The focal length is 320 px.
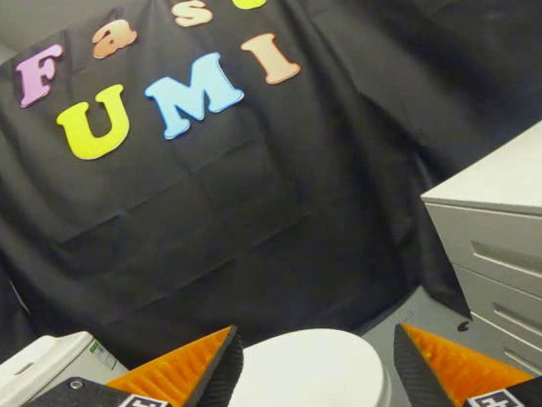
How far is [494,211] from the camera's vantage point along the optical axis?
0.29 meters

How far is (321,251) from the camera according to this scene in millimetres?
1196

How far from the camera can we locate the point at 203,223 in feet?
3.75

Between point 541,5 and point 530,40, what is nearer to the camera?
point 541,5

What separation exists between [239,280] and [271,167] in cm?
49.9

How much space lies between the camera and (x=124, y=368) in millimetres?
519

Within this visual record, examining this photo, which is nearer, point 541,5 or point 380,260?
point 541,5

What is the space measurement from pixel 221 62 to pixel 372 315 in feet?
4.54

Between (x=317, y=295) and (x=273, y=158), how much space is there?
2.074 feet

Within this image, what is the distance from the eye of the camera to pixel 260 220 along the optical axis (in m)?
1.18

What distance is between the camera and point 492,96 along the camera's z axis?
71.1cm

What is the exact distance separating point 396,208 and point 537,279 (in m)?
0.98

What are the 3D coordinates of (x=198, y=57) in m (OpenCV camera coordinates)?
(-0.342, -0.721, 1.247)

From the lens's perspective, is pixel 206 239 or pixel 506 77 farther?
pixel 206 239

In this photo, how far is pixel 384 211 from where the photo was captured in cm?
125.3

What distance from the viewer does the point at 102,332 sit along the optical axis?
3.283 ft

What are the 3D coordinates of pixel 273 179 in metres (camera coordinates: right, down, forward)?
(0.010, -0.103, 1.208)
